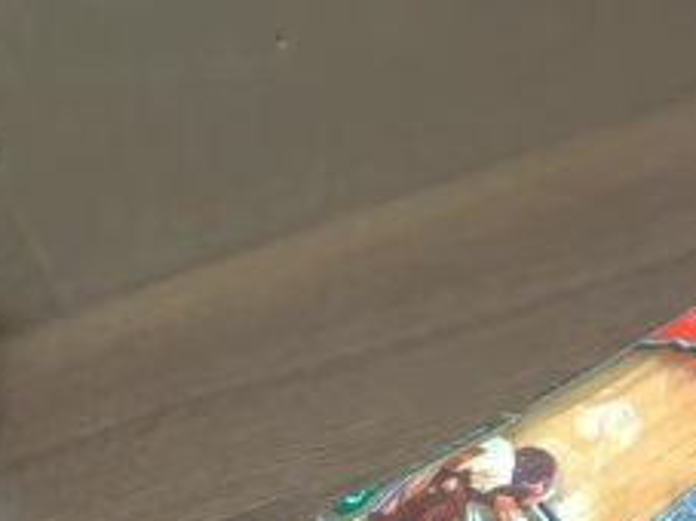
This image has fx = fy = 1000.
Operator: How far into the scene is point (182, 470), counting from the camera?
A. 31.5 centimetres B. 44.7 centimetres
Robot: B
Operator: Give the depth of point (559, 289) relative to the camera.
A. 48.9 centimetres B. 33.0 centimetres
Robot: A
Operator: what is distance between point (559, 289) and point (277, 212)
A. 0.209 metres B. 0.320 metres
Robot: A
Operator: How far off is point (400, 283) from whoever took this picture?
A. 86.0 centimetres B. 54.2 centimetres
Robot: B
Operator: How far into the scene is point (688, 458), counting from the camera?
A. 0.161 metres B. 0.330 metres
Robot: B
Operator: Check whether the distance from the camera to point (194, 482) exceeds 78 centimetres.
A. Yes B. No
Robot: B
